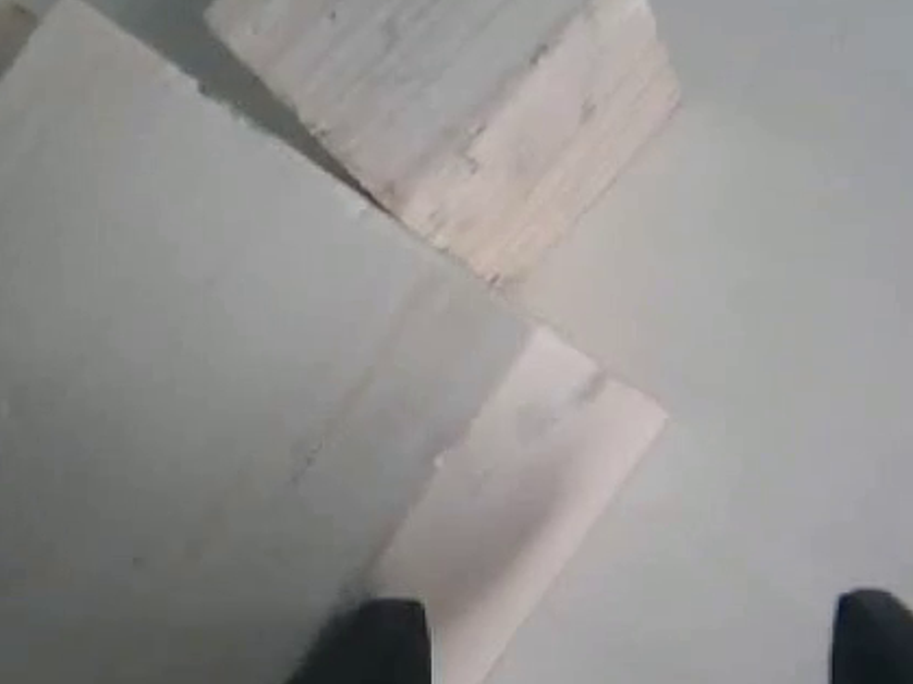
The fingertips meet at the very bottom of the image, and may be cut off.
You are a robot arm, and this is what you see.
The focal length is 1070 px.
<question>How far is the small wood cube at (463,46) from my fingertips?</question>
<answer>Roughly 9.3 cm.</answer>
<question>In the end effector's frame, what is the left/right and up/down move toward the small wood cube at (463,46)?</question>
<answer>Left: 2.4 cm / up: 6.4 cm.</answer>
